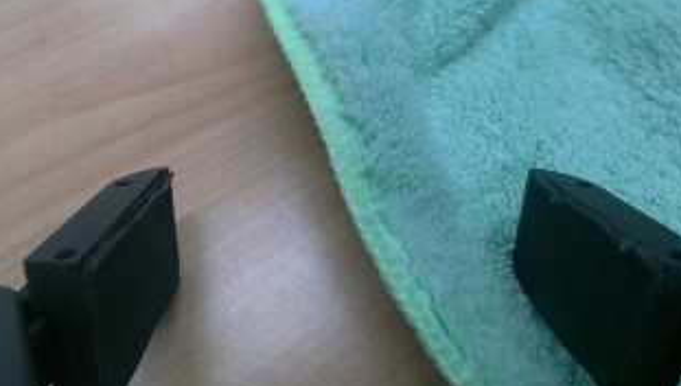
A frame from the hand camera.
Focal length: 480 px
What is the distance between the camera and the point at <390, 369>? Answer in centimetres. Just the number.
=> 9.5
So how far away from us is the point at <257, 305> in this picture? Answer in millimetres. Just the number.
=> 99
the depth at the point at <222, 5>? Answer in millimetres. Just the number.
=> 132
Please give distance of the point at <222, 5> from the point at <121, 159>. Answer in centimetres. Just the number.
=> 5.3
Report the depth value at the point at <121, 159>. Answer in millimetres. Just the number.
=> 111
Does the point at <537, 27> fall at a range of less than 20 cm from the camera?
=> Yep
